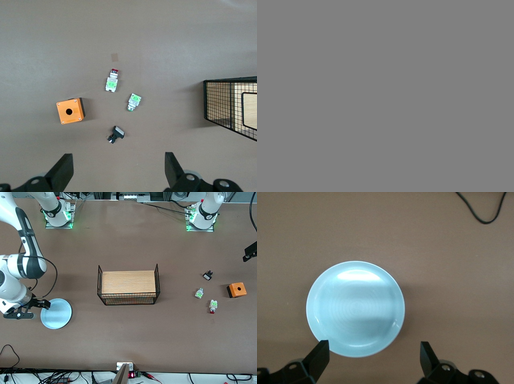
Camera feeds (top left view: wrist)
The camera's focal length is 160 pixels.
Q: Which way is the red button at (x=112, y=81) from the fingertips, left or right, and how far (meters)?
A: Left 0.054 meters.
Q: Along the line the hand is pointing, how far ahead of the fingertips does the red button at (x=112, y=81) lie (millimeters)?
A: 408 millimeters.
